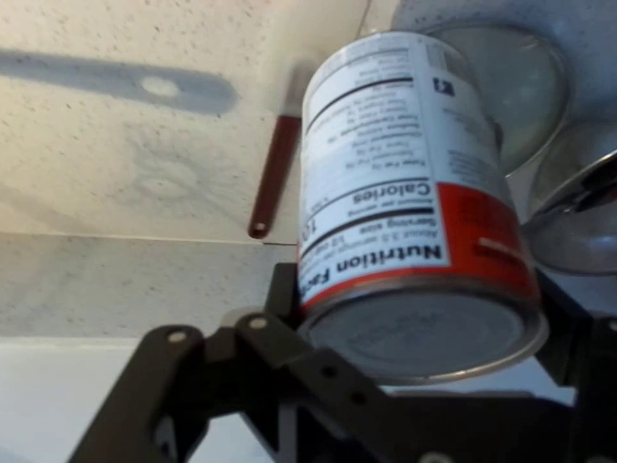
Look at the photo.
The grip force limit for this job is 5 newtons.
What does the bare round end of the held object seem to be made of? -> It seems to be made of metal.
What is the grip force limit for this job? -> The grip force limit is 5 newtons.
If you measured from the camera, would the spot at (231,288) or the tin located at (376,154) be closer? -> tin located at (376,154)
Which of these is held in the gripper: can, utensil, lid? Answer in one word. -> Can
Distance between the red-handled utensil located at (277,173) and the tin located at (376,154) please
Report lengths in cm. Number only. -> 24.8
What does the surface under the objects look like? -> It is a pale, speckled surface, like a countertop.
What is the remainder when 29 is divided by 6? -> The remainder is five.
